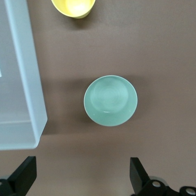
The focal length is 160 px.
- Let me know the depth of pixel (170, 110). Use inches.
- I'd say 16.4 inches.
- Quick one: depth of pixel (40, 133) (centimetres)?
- Somewhere near 33.6 centimetres.
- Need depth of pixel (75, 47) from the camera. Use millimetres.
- It's roughly 363 millimetres from the lens.
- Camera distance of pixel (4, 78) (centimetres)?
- Somewhere near 38.1 centimetres.
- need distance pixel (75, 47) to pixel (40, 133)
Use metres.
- I get 0.208 metres.
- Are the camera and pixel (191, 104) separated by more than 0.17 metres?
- yep
